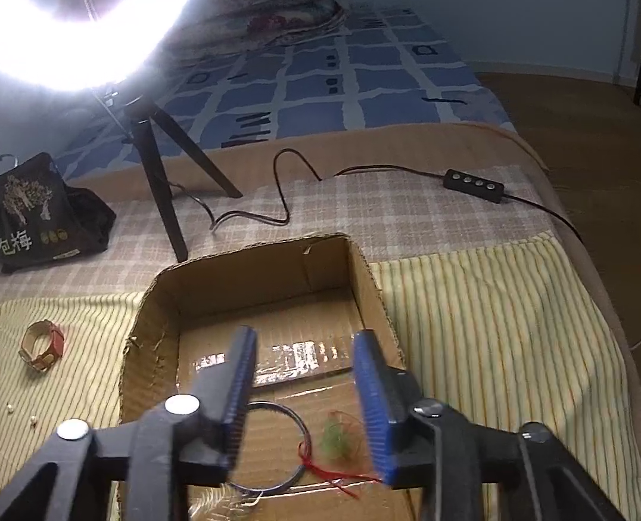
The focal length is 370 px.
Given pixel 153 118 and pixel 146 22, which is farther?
pixel 153 118

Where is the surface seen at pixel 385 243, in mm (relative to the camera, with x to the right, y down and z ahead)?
(63, -16, 352)

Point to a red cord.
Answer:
(332, 475)

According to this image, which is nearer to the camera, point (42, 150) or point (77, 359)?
point (77, 359)

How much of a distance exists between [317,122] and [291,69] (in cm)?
31.2

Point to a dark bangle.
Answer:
[290,451]

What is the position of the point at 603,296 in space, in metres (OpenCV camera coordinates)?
(0.271, 0.038, 0.272)

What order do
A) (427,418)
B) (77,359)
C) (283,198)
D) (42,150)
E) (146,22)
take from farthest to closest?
(42,150)
(283,198)
(77,359)
(146,22)
(427,418)

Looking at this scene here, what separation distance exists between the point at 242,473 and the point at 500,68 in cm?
177.4

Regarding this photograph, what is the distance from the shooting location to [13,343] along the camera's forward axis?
32.1cm

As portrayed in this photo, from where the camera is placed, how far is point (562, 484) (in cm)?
5.5

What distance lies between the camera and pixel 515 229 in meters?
0.332

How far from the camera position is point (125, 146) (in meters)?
0.628

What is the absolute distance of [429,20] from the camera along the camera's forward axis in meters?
1.254

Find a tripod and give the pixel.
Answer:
(165, 183)

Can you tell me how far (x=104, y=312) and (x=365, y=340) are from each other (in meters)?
0.329

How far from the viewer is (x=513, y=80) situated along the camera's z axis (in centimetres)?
134.6

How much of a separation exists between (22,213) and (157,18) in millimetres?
316

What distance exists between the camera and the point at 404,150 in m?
0.452

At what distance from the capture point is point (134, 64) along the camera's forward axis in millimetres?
282
